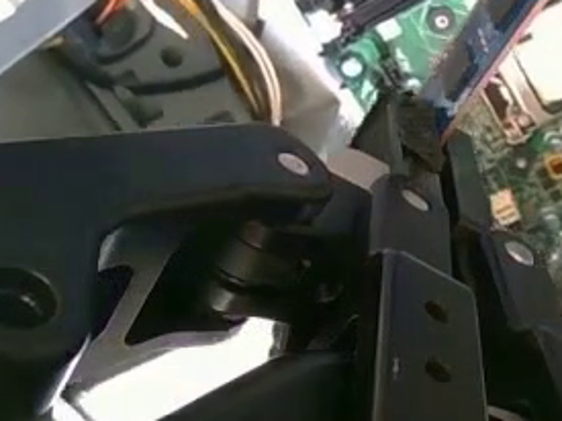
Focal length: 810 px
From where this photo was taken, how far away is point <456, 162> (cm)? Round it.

I'd estimate 14 cm.

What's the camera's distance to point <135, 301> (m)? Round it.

Close to 0.10 m.

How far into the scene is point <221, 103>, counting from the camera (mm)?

Roughly 376 mm.

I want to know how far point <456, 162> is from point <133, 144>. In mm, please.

approx 67 mm

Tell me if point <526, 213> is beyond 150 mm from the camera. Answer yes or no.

yes

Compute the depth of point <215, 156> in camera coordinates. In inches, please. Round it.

Close to 4 in.

